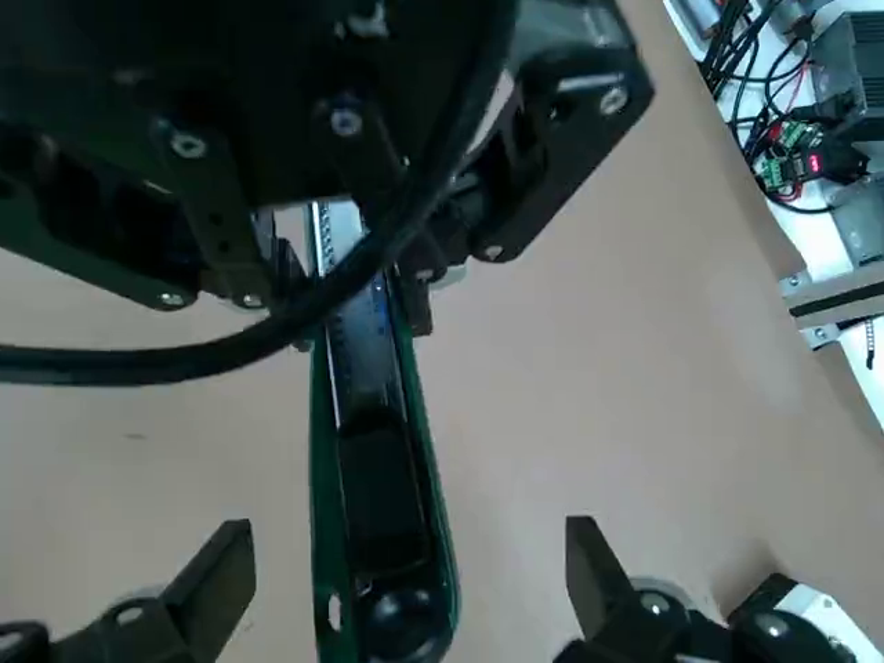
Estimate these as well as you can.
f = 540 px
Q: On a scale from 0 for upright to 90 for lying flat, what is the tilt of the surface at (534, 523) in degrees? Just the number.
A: 90
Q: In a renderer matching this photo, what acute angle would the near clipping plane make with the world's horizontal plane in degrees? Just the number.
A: 10
